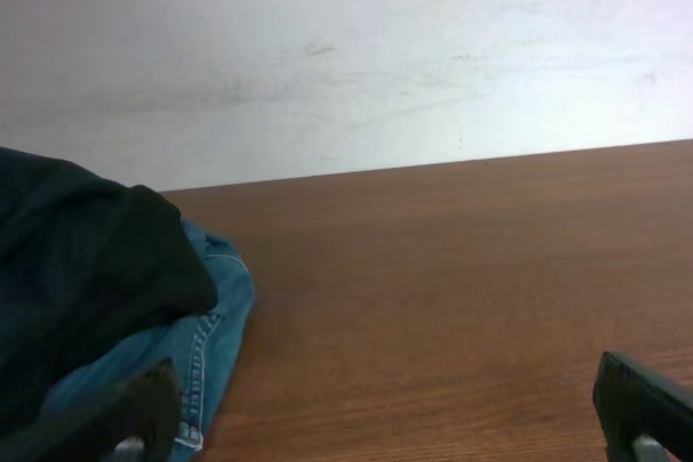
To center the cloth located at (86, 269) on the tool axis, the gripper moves 6.3 in left and 1.9 in down.
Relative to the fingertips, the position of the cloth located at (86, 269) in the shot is higher.
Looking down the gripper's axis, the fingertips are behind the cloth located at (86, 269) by 4.7 in.
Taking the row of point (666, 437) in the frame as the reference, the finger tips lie above it.
